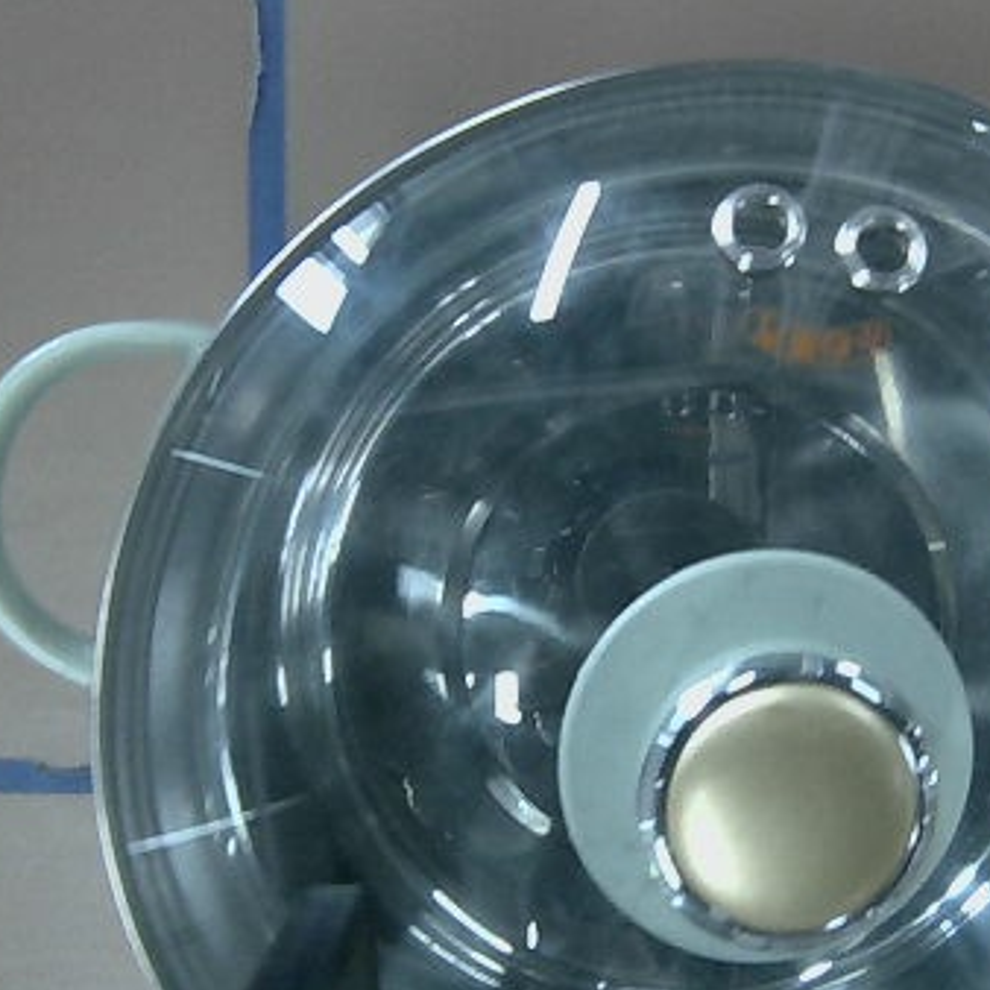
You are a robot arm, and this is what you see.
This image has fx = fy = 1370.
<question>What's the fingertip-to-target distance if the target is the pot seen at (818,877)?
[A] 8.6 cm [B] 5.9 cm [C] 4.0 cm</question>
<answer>[C] 4.0 cm</answer>
